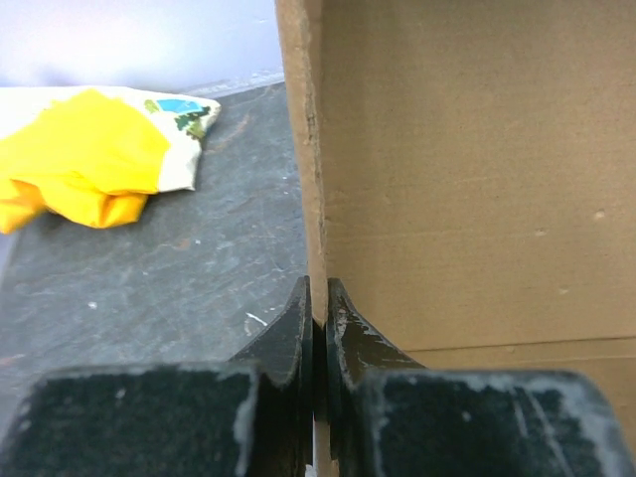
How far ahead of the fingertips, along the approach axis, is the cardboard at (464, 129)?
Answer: 53 millimetres forward.
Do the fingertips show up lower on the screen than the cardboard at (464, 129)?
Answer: Yes.
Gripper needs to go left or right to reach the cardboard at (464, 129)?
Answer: That's right.
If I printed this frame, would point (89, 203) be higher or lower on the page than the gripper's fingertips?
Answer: Point (89, 203) is higher in the frame.
